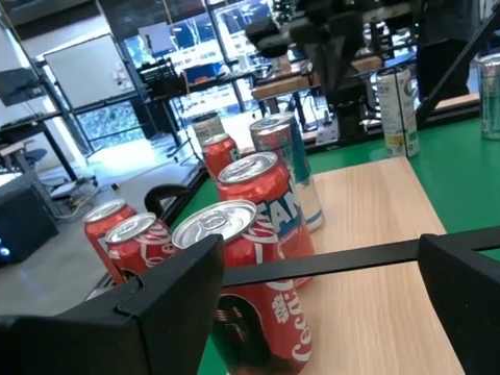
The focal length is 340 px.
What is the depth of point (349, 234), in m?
0.371
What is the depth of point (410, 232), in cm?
34.5
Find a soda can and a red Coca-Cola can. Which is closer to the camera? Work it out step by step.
Soda can: pixel (494, 64), depth ≈ 54.7 cm
Red Coca-Cola can: pixel (260, 333), depth ≈ 20.7 cm
Depths: 20.7 < 54.7
Closer to the camera: red Coca-Cola can
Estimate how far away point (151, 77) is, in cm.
362.6
